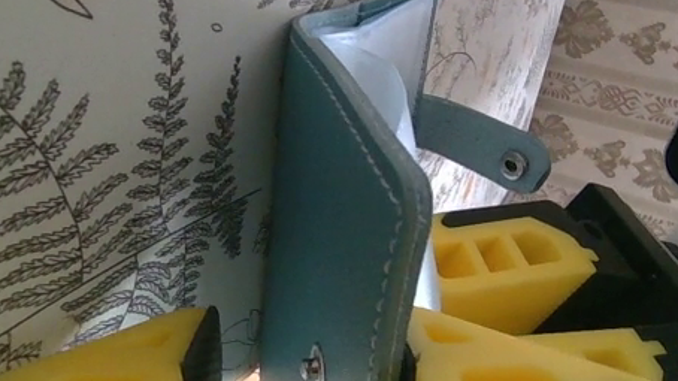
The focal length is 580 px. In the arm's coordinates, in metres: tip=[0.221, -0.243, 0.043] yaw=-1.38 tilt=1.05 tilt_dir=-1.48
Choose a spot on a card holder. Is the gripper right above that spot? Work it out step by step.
Card holder: at (351, 254)
Where the gripper would land: (300, 332)
Gap right in the image ~ 0.005 m
Gap up in the image ~ 0.015 m
Image right, in the arm's axes = (cos(yaw), sin(yaw)) = (cos(-1.38), sin(-1.38)) = (0.190, -0.982)
Image up, in the arm's axes = (-sin(yaw), cos(yaw)) = (0.982, 0.190)
Move = gap right * image right + gap up * image up = 0.005 * (0.190, -0.982) + 0.015 * (0.982, 0.190) = (0.016, -0.002) m
New position = tip + move = (0.221, -0.243) + (0.016, -0.002) = (0.237, -0.245) m
Length of the move = sqrt(0.016**2 + (-0.002)**2) = 0.016 m
Lined up (within 0.02 m)? 0.016 < 0.02, so yes
